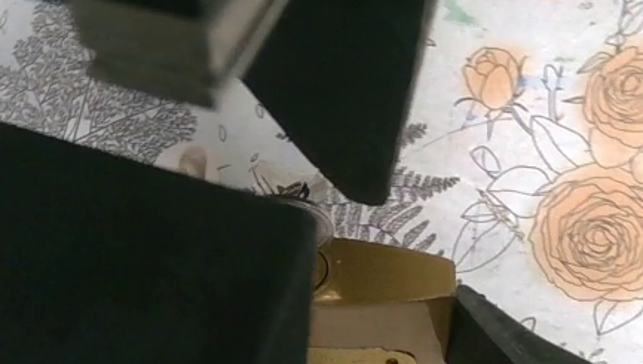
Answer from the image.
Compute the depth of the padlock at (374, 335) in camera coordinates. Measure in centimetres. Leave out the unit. 12.7
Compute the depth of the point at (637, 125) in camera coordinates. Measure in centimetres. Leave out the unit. 18.6
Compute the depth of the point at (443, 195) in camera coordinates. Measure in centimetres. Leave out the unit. 20.1
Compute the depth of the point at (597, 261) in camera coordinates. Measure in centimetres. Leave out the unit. 18.7
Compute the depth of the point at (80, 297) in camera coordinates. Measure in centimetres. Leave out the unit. 4.0
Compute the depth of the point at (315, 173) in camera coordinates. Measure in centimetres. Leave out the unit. 21.2
